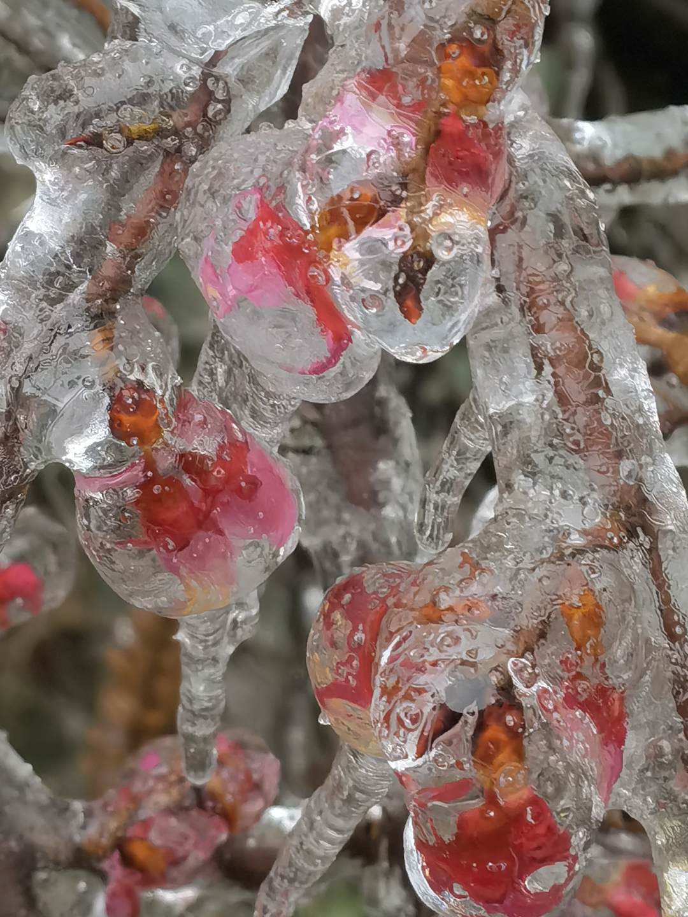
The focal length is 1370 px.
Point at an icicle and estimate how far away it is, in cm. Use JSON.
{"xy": [208, 679], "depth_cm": 13.0}
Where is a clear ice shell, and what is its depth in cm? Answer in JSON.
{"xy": [270, 271], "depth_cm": 9.4}
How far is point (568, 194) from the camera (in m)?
0.101
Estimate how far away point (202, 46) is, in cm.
9.9
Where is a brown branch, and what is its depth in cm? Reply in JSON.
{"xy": [153, 195], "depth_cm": 9.9}
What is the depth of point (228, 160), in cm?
9.8
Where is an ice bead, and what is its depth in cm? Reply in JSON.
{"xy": [186, 509], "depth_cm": 10.6}
